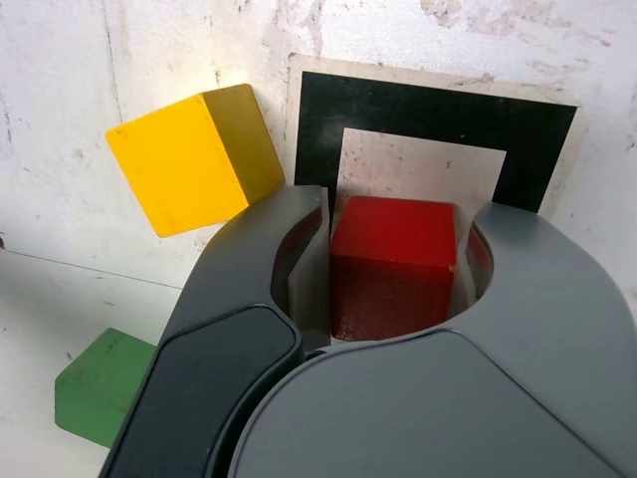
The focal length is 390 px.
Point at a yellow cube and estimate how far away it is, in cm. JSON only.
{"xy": [197, 159], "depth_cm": 12.4}
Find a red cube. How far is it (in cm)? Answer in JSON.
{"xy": [401, 268], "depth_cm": 11.4}
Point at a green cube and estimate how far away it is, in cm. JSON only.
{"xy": [96, 388], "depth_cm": 19.6}
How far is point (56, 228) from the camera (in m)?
0.199
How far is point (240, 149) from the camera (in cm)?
13.0
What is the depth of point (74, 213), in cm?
19.3
